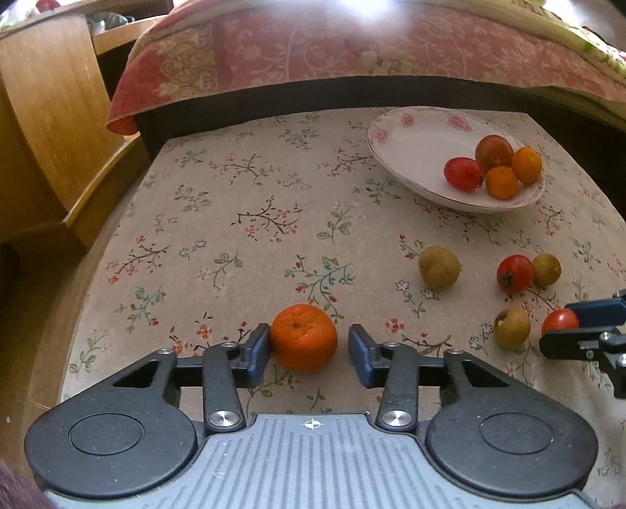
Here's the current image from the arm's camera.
### What depth does the camera see the point at (522, 229) at (mm)? Digits only.
212

### How far is the loose orange seen at (303, 337) from where the picture was taken (mm)? Digits only.
134

### Is the point at (364, 398) nearer the camera than the point at (474, 430), or is it the reverse?
point at (474, 430)

### Say the depth of the point at (81, 355). Give it in mm. Digits only.
158

